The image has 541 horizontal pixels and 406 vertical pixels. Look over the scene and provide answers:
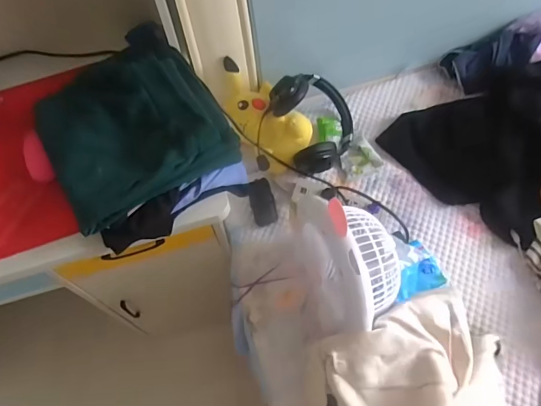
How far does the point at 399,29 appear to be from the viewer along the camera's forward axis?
90.03 inches

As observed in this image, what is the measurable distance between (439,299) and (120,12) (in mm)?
960

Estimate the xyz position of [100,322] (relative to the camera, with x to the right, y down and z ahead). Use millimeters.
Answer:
(-764, 539, 1810)

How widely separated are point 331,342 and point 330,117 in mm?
603

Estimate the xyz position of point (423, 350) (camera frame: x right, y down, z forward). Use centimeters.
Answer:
(24.6, 23.6, 64.4)

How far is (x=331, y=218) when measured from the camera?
602 millimetres

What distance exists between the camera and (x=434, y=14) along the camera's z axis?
6.999ft

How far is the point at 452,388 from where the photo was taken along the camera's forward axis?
601mm

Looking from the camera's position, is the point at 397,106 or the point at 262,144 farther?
the point at 397,106

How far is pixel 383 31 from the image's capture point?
238.1 cm

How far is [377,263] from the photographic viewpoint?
2.086 feet

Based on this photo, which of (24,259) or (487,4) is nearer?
(24,259)

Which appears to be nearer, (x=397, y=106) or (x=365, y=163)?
(x=365, y=163)

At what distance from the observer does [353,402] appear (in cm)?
61.1

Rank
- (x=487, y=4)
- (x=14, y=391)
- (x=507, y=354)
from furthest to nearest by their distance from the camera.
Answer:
(x=487, y=4) > (x=14, y=391) > (x=507, y=354)

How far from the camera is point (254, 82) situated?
97.1cm

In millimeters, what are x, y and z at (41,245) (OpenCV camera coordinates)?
(-401, 75, 704)

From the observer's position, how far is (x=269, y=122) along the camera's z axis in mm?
875

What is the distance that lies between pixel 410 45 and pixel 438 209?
1666mm

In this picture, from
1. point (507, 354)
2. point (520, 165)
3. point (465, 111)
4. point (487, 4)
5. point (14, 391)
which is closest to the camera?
point (507, 354)

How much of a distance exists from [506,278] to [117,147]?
821 mm

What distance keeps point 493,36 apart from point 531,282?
2.165 feet

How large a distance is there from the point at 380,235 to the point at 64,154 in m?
0.534
